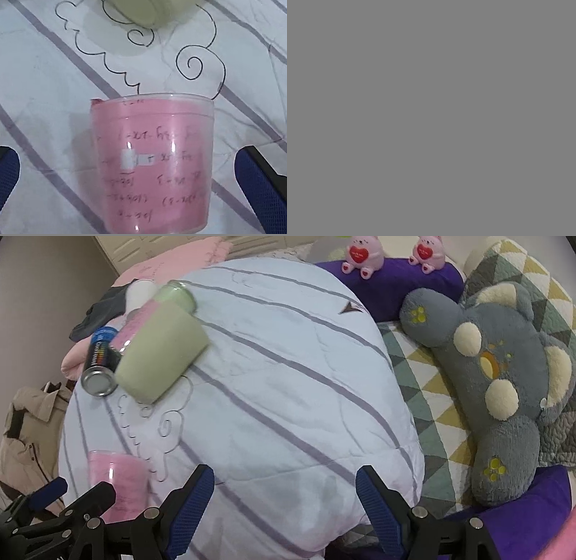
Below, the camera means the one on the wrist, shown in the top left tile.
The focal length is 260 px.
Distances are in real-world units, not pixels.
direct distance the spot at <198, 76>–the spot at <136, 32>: 6 centimetres
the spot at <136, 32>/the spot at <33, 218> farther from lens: The spot at <136, 32>
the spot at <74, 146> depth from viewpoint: 17 centimetres
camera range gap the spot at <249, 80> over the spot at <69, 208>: 4 centimetres
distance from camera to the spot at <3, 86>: 17 centimetres
